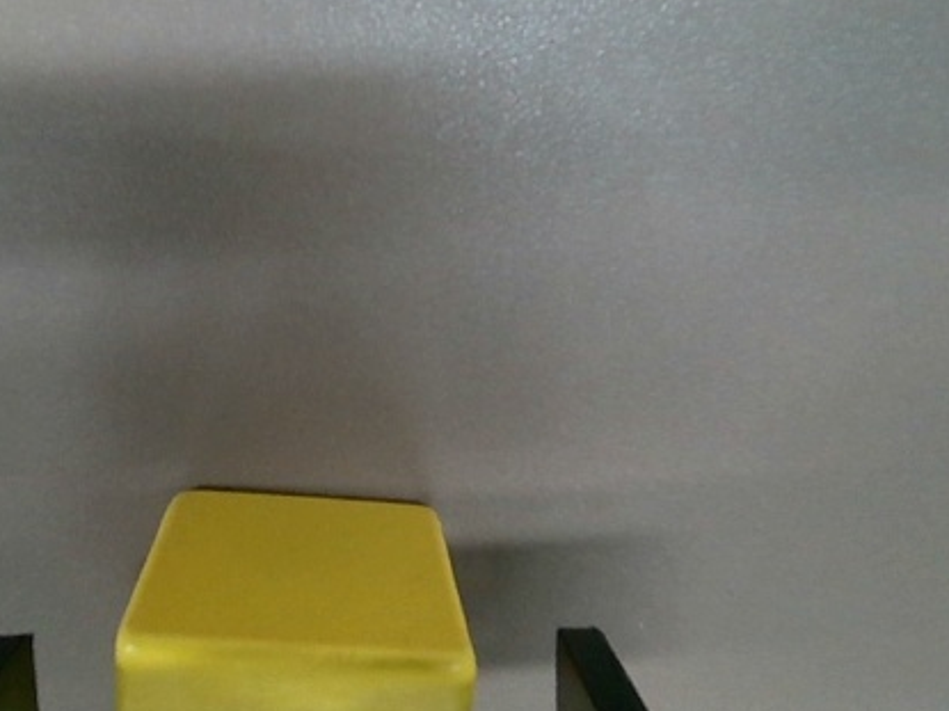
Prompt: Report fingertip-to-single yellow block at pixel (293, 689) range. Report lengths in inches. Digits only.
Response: 1.8

